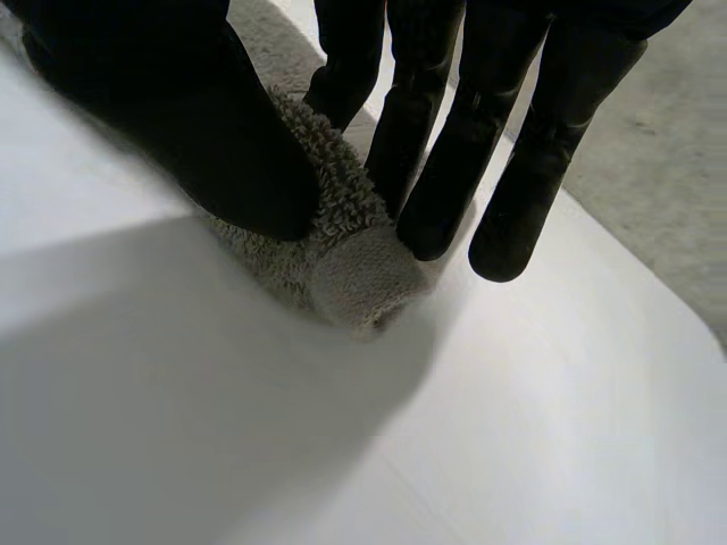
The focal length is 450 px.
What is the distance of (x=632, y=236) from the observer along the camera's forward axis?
55.6 centimetres

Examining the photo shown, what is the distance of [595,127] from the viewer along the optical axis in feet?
1.776

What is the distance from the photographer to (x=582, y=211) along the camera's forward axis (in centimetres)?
56.3

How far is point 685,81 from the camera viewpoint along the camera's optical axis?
48.9 cm

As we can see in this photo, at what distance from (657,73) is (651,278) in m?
0.234

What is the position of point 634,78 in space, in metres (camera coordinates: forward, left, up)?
(0.509, -0.316, 0.219)

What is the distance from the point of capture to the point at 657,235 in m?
0.543

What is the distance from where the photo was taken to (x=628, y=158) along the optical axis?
53.4 cm

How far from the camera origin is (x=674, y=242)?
1.762 feet

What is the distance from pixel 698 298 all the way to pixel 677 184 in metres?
0.143

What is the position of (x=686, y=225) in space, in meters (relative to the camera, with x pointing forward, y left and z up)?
(0.526, -0.388, 0.052)

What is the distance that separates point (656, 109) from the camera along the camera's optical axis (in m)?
0.508

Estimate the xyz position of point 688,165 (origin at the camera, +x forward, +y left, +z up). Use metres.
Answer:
(0.508, -0.378, 0.119)

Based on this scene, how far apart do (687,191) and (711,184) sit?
0.074ft

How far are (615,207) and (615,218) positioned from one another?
0.047 ft

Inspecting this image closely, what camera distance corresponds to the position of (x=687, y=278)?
1.774 ft
